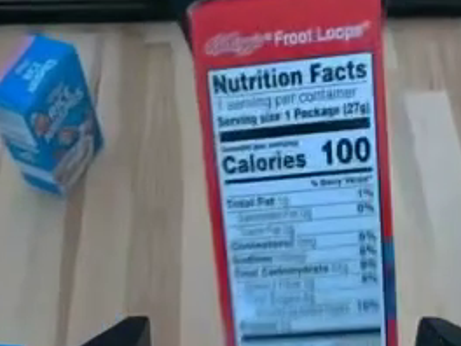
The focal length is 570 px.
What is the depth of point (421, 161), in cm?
53.9
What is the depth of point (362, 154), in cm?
13.0
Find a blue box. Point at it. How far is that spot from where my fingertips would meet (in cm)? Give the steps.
Where the fingertips would meet: at (290, 343), depth ≈ 10.9 cm
Blue box: at (39, 105), depth ≈ 42.7 cm
Forward = object depth − fingertip depth = 42.7 − 10.9 = 31.8 cm
Right of the fingertips ≈ -15.9 cm
Down from the fingertips ≈ -12.6 cm
Distance = √(forward² + right² + down²) = √(31.8² + (-15.9)² + (-12.6)²) = 37.7 cm
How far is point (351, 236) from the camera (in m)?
0.135
